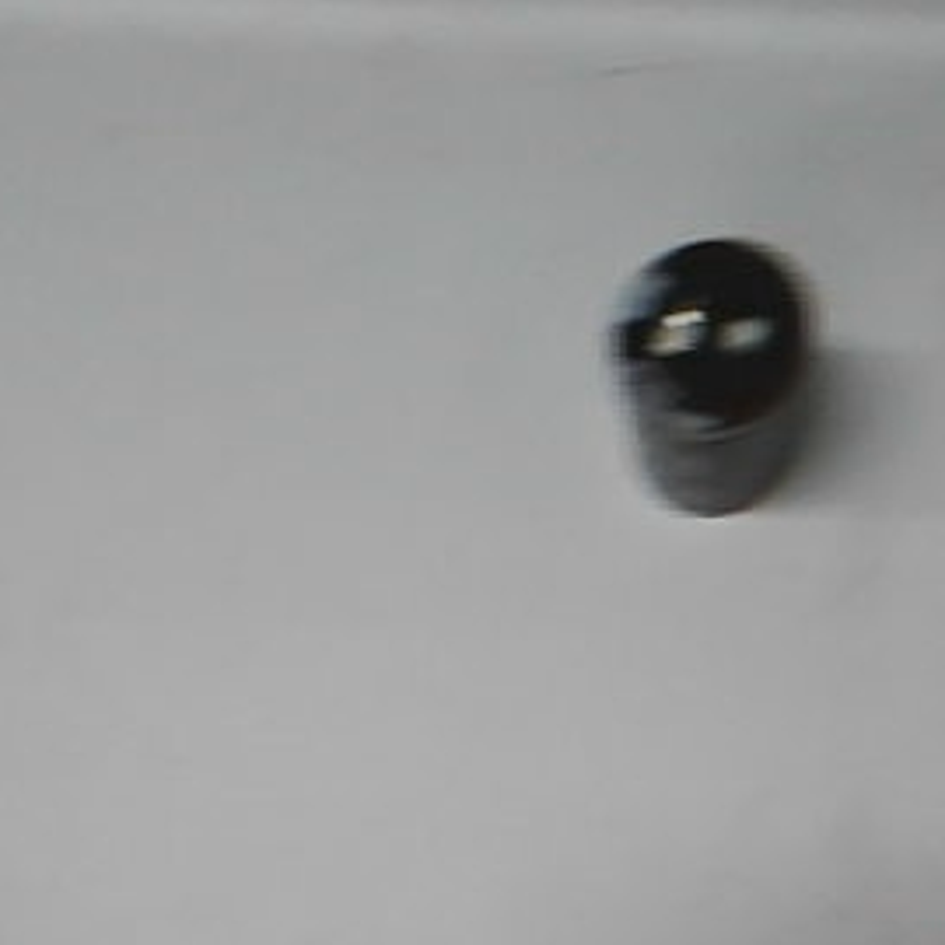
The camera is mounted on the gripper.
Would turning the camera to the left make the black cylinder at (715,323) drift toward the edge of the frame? yes
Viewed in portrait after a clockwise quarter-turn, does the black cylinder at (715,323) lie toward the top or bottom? bottom
